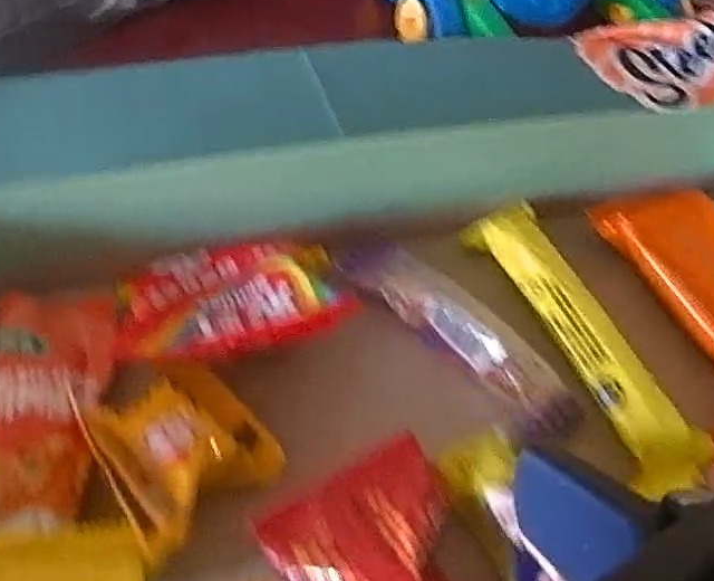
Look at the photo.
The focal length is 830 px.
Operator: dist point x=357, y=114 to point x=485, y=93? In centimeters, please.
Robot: 7.3 centimeters
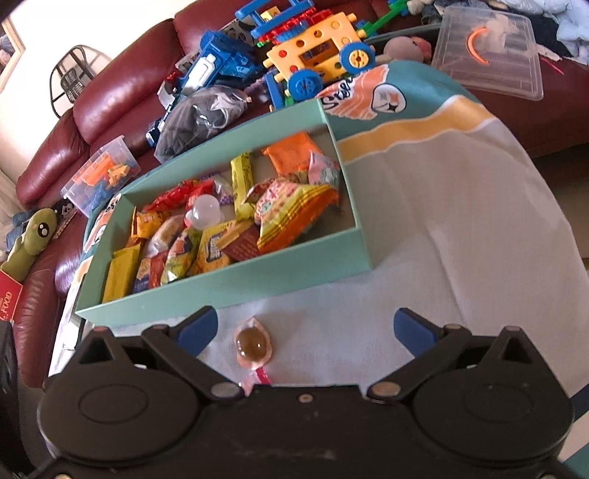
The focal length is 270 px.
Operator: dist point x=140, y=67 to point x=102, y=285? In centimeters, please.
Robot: 98.2 centimeters
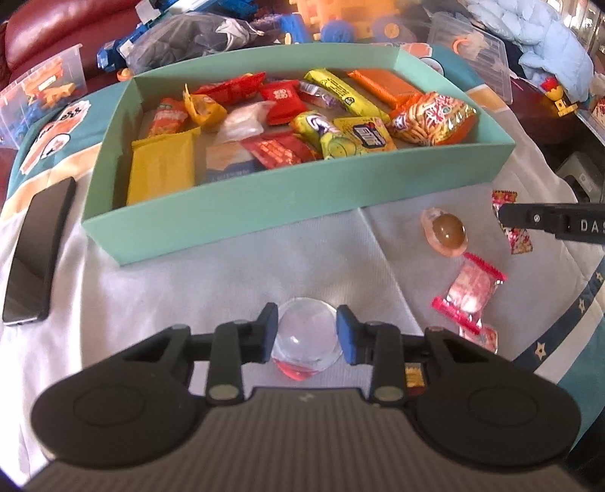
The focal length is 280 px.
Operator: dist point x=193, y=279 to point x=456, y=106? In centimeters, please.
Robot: 28.1 centimeters
